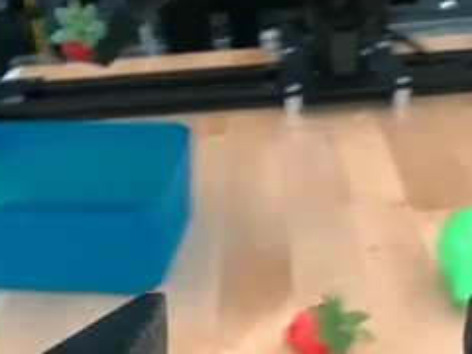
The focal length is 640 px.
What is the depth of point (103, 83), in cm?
68.8
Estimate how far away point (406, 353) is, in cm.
35.3
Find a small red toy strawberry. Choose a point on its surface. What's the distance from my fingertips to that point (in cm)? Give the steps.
Where the fingertips would meet: at (320, 322), depth ≈ 11.0 cm
Small red toy strawberry: at (323, 331), depth ≈ 33.7 cm
Forward = object depth - fingertip depth = 33.7 - 11.0 = 22.7 cm
Right of the fingertips ≈ 2.3 cm
Down from the fingertips ≈ 4.4 cm
Straight-line distance = √(forward² + right² + down²) = √(22.7² + 2.3² + 4.4²) = 23.2 cm
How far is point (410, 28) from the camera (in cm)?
74.1
